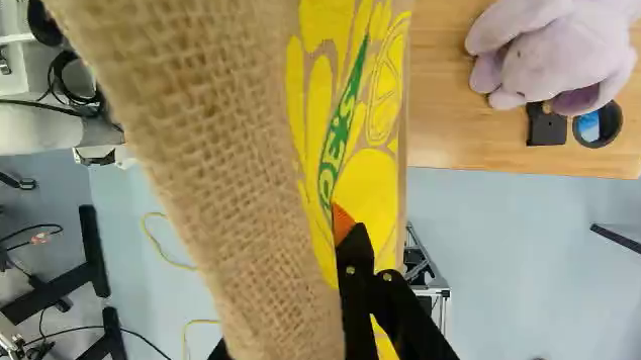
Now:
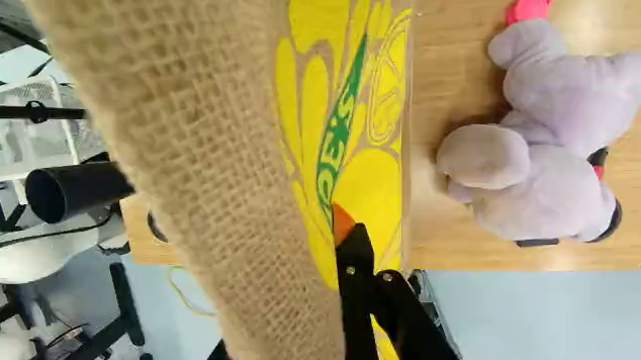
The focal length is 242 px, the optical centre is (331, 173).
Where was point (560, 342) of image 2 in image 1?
[529, 311]
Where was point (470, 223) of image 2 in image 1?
[486, 122]
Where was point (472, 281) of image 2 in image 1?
[454, 246]
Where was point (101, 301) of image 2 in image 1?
[64, 245]
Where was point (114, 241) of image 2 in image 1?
[96, 149]
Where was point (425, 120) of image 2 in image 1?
[456, 9]
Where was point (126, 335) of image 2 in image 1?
[90, 284]
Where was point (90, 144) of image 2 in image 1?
hidden
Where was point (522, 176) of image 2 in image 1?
[564, 9]
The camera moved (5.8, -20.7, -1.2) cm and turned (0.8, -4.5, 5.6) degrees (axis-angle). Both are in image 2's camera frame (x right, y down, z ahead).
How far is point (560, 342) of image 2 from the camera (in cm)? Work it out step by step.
Same point in image 1: (529, 311)
Lens distortion: too large to triangulate
Estimated depth ≈ 114.9 cm
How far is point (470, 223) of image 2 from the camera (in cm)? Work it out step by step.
Same point in image 1: (486, 122)
Lens distortion: small
Without the rotation = (486, 122) rotated by (-0.8, 4.5, -5.6) degrees = (508, 106)
Parallax in y = 106 - 223 = -117 px
Pixels from centre = 106 - 173 = -67 px
Depth = (focal length · move down - pixels from centre · move ahead) / parallax = (242 · (-20.7) - (-67) · (-1.2)) / (-117) = (-5009.4 - 80.4) / (-117) = -5089.8 / (-117) = 43.5 cm
